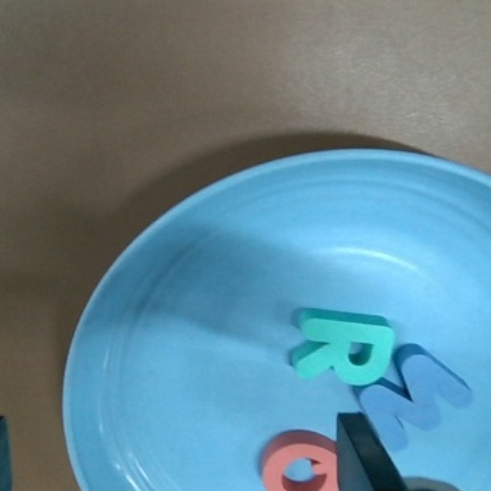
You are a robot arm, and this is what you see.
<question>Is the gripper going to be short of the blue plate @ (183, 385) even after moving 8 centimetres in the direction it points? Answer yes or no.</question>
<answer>no</answer>
